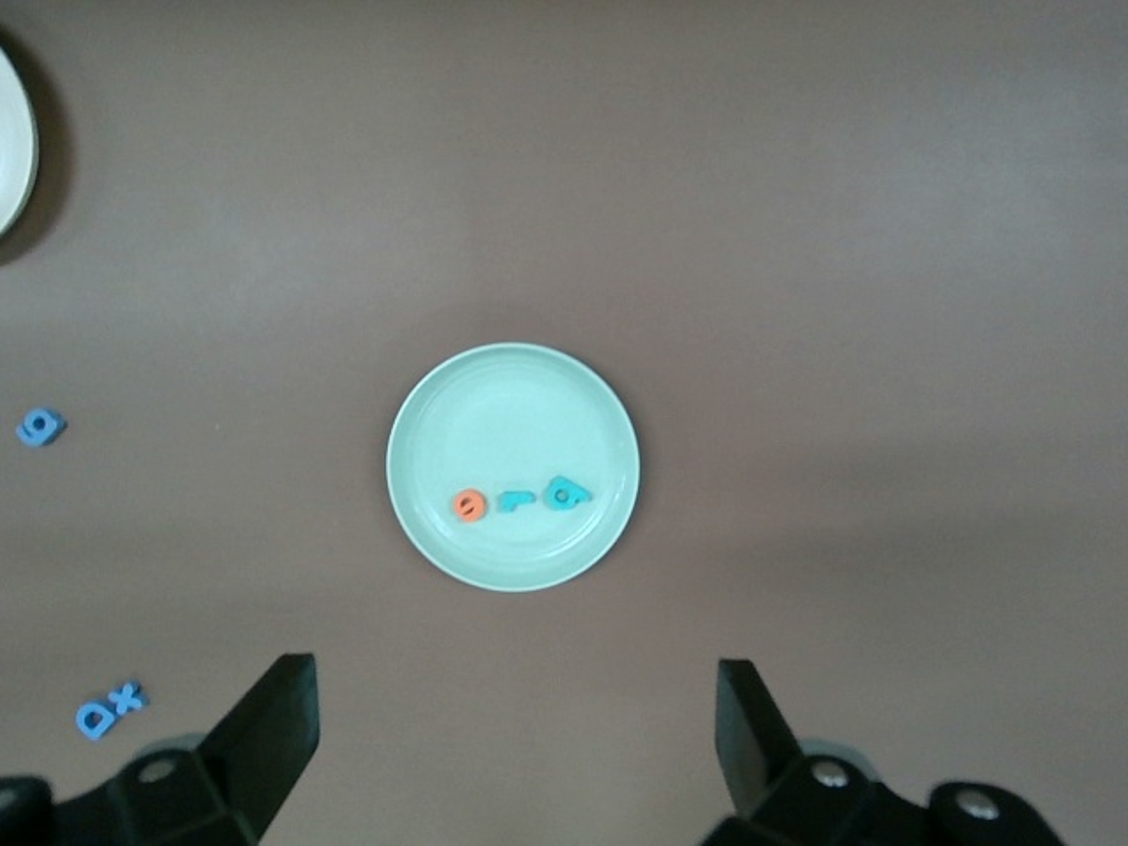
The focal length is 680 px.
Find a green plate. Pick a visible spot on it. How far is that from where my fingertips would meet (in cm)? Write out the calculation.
Where the fingertips would meet: pixel (523, 674), depth ≈ 16.4 cm
Green plate: pixel (512, 418), depth ≈ 54.8 cm
Forward = object depth − fingertip depth = 54.8 − 16.4 = 38.4 cm
Right of the fingertips ≈ -3.4 cm
Down from the fingertips ≈ -6.6 cm
Total distance = √(forward² + right² + down²) = √(38.4² + (-3.4)² + (-6.6)²) = 39.1 cm
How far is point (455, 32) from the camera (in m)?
0.51
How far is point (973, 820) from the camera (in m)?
0.09
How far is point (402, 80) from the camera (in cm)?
52.0
